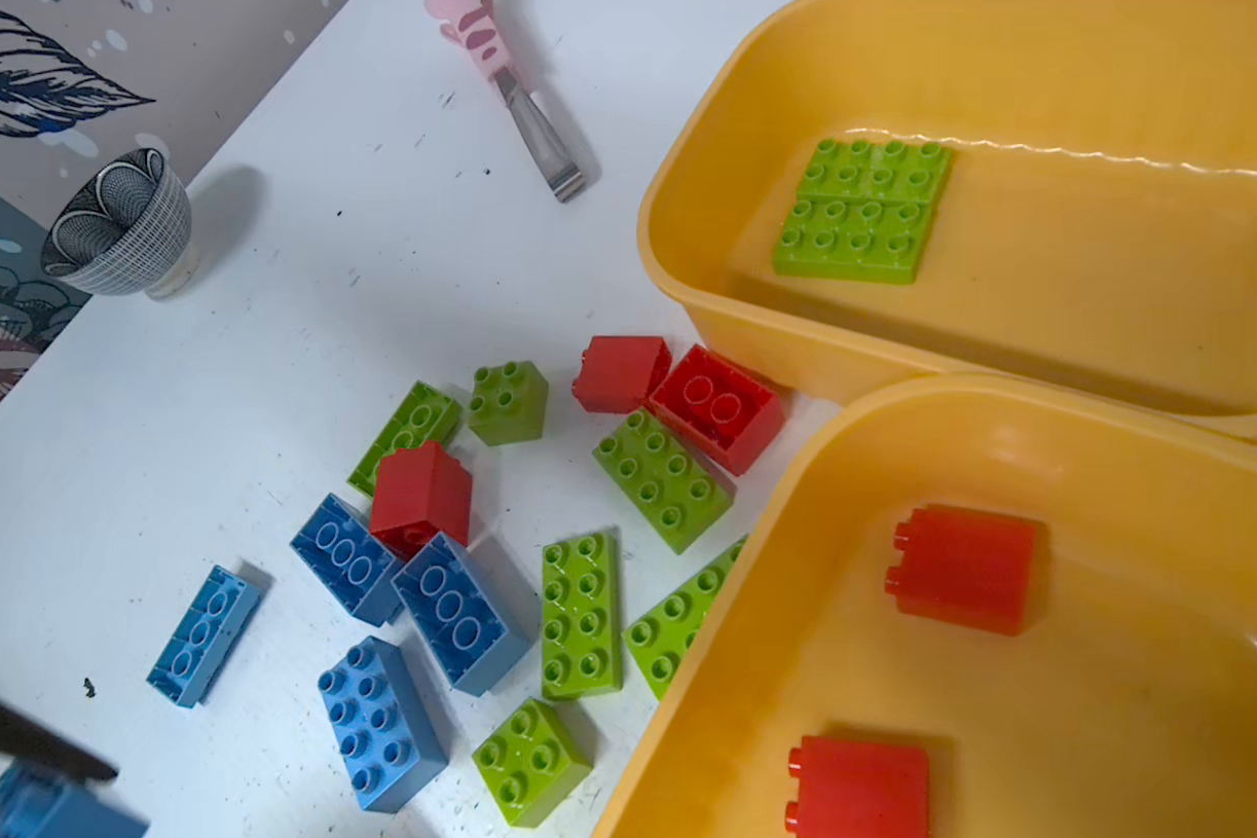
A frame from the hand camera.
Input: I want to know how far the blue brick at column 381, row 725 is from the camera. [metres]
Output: 0.284 metres.
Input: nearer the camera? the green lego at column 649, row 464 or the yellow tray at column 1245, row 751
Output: The yellow tray.
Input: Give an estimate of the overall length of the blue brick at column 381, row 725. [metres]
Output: 0.064 metres.
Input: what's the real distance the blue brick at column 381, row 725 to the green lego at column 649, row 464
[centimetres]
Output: 15.0 centimetres.
